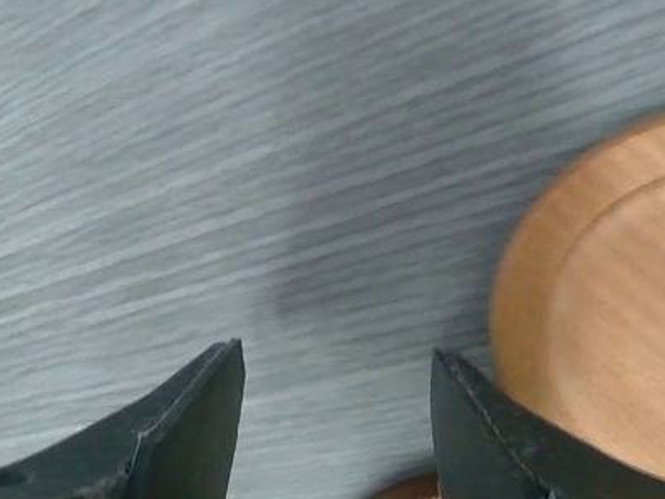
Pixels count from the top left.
What is the distance between the camera and the spot at (630, 312) in m? Answer: about 0.127 m
How far is the spot at (357, 454) away from the spot at (630, 312) in m? Answer: about 0.077 m
What is the depth value of the spot at (84, 449) in m? Answer: about 0.085 m
